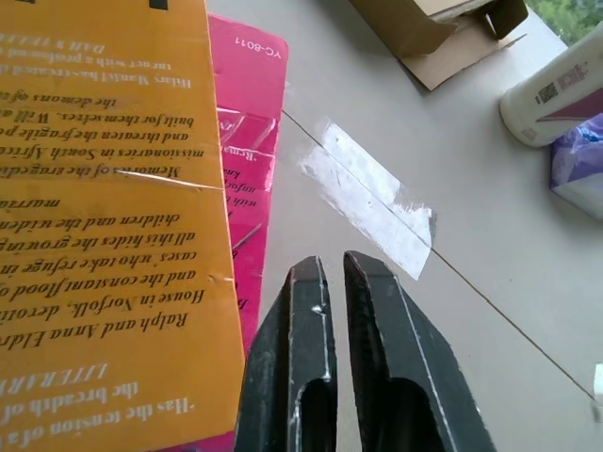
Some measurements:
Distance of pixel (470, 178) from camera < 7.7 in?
nope

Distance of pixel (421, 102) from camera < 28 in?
yep

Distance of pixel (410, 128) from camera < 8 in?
nope

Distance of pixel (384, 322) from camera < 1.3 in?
nope

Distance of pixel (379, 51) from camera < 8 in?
nope

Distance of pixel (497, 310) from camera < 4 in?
nope

